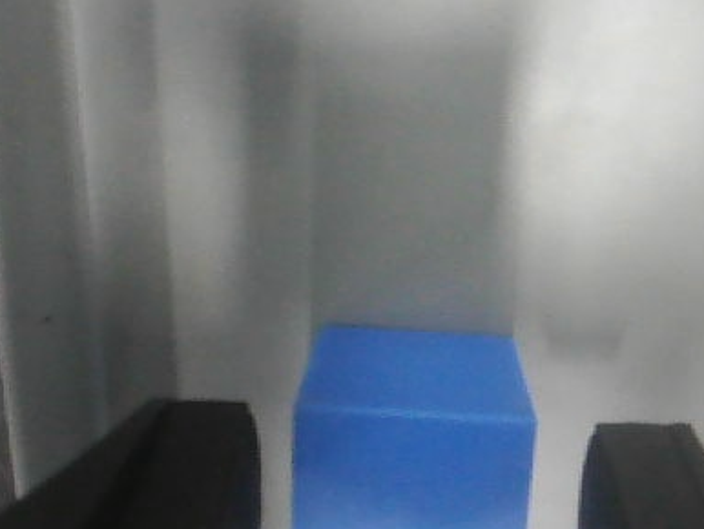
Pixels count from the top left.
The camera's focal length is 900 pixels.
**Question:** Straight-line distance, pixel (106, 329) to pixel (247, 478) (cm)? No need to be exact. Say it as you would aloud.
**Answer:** Six centimetres.

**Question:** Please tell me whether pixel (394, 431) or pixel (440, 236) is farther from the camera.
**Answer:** Pixel (440, 236).

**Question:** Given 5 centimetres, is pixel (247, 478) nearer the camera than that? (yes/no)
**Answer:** No.

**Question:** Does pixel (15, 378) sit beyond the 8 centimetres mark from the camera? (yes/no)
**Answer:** Yes.

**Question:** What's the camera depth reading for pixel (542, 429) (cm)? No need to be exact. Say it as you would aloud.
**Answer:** Sixteen centimetres.

